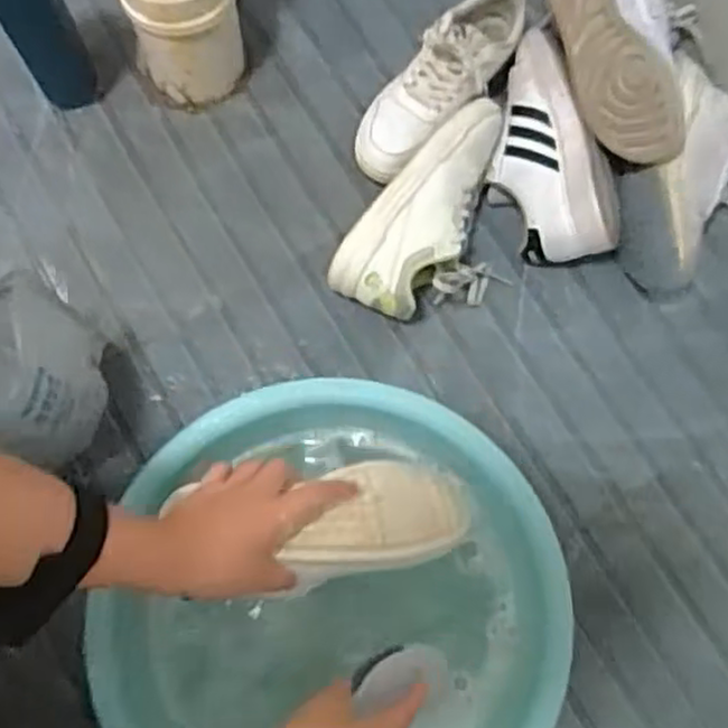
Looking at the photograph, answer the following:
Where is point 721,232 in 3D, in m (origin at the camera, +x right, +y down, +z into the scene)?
(0.384, -0.142, 0.840)

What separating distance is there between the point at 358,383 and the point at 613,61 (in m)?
0.409

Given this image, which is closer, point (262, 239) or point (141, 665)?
point (141, 665)

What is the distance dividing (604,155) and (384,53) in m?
0.278

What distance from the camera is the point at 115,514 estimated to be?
486mm

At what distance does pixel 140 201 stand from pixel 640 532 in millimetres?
622

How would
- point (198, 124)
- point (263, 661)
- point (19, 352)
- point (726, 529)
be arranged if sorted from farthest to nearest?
point (198, 124) > point (726, 529) > point (263, 661) > point (19, 352)

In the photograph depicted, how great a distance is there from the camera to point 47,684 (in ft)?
2.413

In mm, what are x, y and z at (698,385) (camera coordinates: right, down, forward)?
(354, 23, 829)

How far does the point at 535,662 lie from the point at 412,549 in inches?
6.17

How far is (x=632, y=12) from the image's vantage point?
30.11 inches

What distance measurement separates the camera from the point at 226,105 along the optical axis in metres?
0.863

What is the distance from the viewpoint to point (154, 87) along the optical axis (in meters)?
0.866

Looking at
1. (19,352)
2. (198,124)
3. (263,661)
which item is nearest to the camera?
(19,352)

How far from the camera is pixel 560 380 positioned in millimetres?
813

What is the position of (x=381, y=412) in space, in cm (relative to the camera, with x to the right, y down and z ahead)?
(1.4, 4.2, 67.6)

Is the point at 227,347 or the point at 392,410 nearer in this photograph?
the point at 392,410

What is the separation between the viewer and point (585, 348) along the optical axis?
817mm

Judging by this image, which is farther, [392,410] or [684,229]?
[684,229]

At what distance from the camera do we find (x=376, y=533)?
603 millimetres

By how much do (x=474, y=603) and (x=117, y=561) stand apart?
336 millimetres

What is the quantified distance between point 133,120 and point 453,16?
35.8 centimetres

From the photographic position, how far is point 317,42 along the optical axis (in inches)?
34.92
